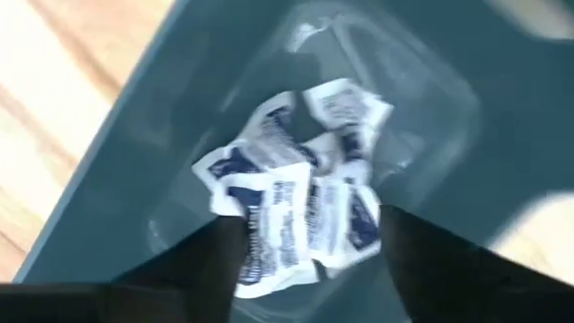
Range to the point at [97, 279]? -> about 14.4 centimeters
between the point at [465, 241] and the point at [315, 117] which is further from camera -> the point at [315, 117]
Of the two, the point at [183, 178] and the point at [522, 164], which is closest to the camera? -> the point at [522, 164]
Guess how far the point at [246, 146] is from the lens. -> about 15.8 centimeters
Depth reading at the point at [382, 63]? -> about 15.4 centimeters
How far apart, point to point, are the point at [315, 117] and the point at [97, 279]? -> about 12.8 centimeters
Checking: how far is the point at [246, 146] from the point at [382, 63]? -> about 7.7 centimeters
